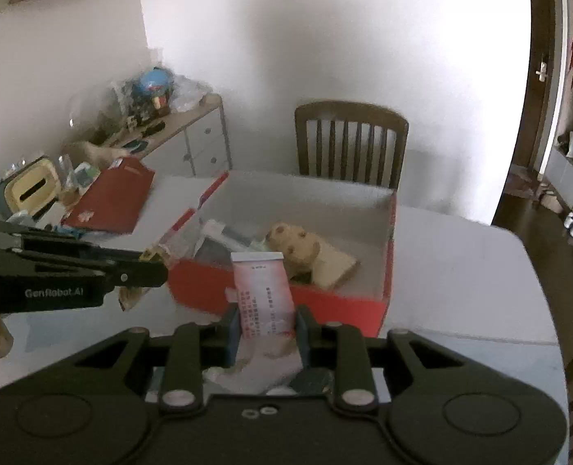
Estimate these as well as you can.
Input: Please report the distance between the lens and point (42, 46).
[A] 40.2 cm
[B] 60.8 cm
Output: [B]
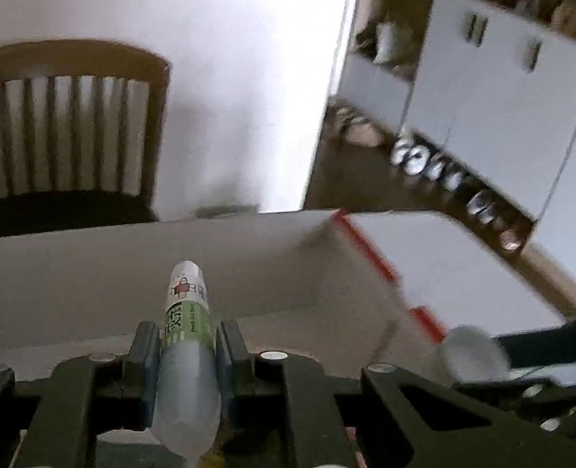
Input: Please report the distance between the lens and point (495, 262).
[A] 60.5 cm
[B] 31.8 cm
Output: [A]
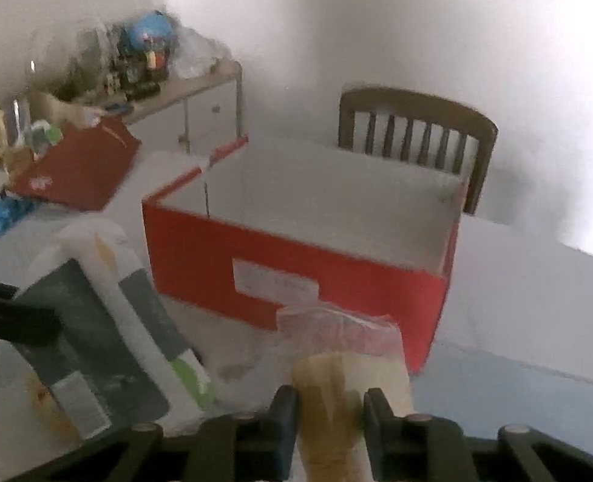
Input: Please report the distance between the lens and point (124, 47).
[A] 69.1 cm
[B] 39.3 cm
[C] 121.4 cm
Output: [C]
